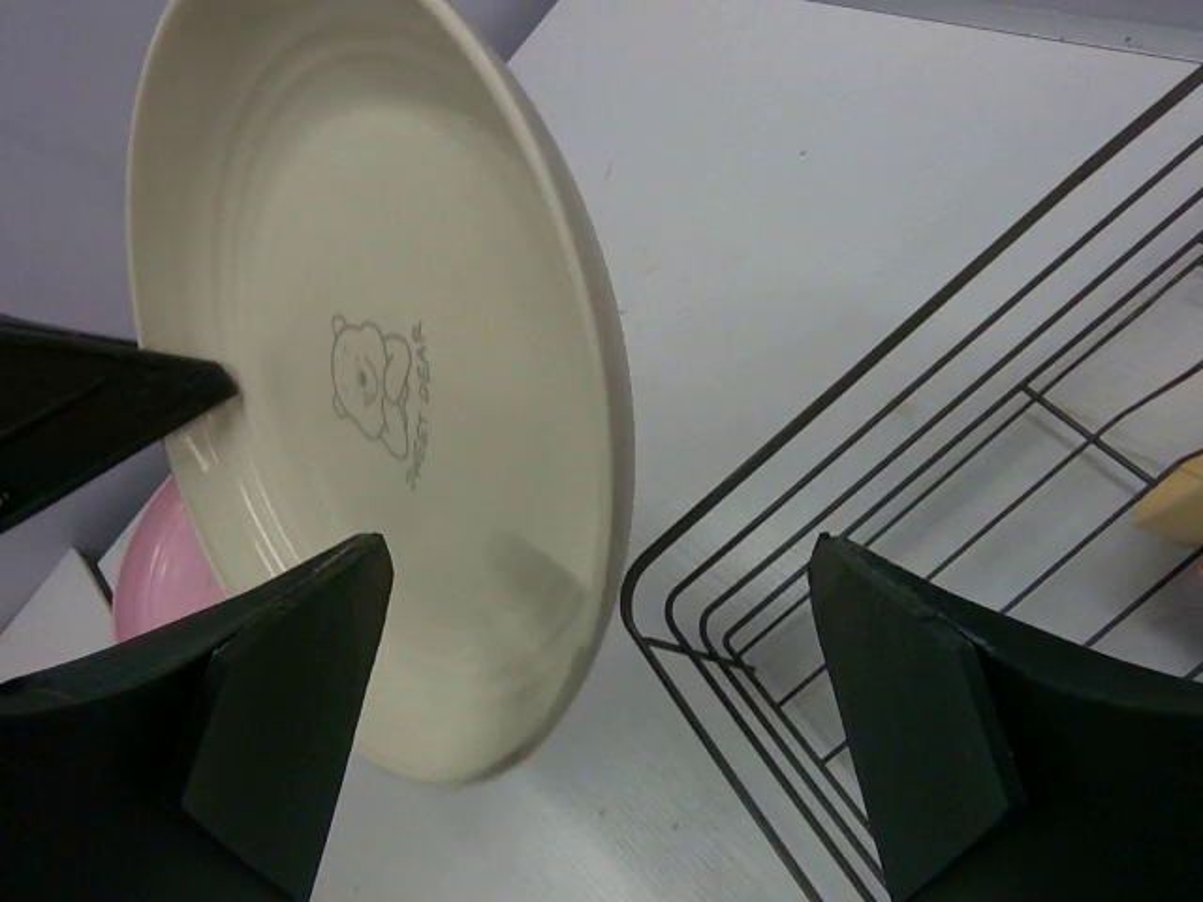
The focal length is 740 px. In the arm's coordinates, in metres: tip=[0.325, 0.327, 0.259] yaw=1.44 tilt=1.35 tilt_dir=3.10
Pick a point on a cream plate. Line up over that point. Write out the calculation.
Cream plate: pixel (361, 233)
Going straight down, the gripper lands at: (595, 551)
Offset right in the image ≈ -0.049 m
Offset up in the image ≈ 0.079 m
Image right, in the arm's axes = (cos(yaw), sin(yaw)) = (cos(1.44), sin(1.44)) = (0.130, 0.991)
Image up, in the arm's axes = (-sin(yaw), cos(yaw)) = (-0.991, 0.130)
Move = offset right * image right + offset up * image up = -0.049 * (0.130, 0.991) + 0.079 * (-0.991, 0.130) = (-0.085, -0.038) m
New position = tip + move = (0.325, 0.327) + (-0.085, -0.038) = (0.240, 0.289) m
Distance to move = sqrt((-0.085)^2 + (-0.038)^2) = 0.093 m
Already lined up (within 0.02 m)? 0.093 >= 0.02, so no
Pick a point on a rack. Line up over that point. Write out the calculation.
Rack: pixel (997, 478)
Going straight down, the gripper lands at: (595, 551)
Offset right in the image ≈ 0.108 m
Offset up in the image ≈ 0.104 m
Image right, in the arm's axes = (cos(yaw), sin(yaw)) = (cos(1.44), sin(1.44)) = (0.130, 0.991)
Image up, in the arm's axes = (-sin(yaw), cos(yaw)) = (-0.991, 0.130)
Move = offset right * image right + offset up * image up = 0.108 * (0.130, 0.991) + 0.104 * (-0.991, 0.130) = (-0.089, 0.121) m
New position = tip + move = (0.325, 0.327) + (-0.089, 0.121) = (0.236, 0.448) m
Distance to move = sqrt((-0.089)^2 + 0.121^2) = 0.150 m
Already lined up (within 0.02 m)? 0.150 >= 0.02, so no
